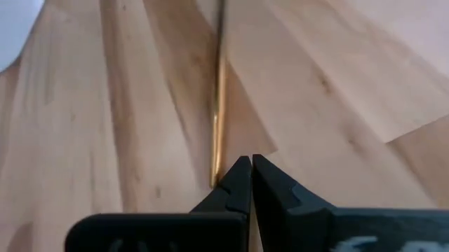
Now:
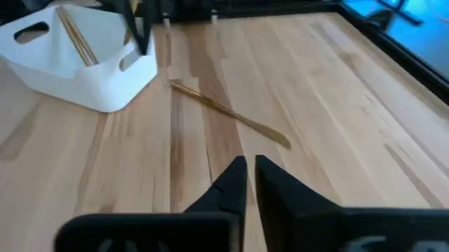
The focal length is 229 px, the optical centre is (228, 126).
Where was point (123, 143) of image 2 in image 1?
[42, 114]
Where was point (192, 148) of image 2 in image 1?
[146, 85]
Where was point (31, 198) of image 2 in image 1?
out of view
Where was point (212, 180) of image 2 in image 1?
[188, 129]
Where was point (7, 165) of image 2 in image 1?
out of view
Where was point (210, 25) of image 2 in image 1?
out of view
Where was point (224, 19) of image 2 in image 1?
out of view
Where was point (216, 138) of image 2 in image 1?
[182, 57]
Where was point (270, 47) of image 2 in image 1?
out of view
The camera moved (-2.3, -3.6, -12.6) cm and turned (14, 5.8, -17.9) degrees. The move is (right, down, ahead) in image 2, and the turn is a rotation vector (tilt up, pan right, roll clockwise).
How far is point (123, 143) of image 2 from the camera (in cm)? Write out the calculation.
Same point in image 1: (42, 114)
Lens distortion: small
With the camera's turn undone = (42, 114) rotated by (-14, -5.8, 17.9) degrees = (9, 106)
Parallax in x = 9 - 123 = -114 px
Pixels from centre = 9 - 228 = -219 px
Depth = (focal length * move right - pixels from centre * move ahead) / parallax = (229 * (-2.3) - (-219) * (-12.6)) / (-114) = (-526.7 - 2759.4) / (-114) = -3286.1 / (-114) = 28.8 cm
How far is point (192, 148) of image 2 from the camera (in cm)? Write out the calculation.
Same point in image 1: (146, 85)
Lens distortion: small
With the camera's turn undone = (146, 85) rotated by (-14, -5.8, 17.9) degrees = (130, 113)
Parallax in x = 130 - 192 = -62 px
Pixels from centre = 130 - 228 = -98 px
Depth = (focal length * move right - pixels from centre * move ahead) / parallax = (229 * (-2.3) - (-98) * (-12.6)) / (-62) = (-526.7 - 1234.8) / (-62) = -1761.5 / (-62) = 28.4 cm
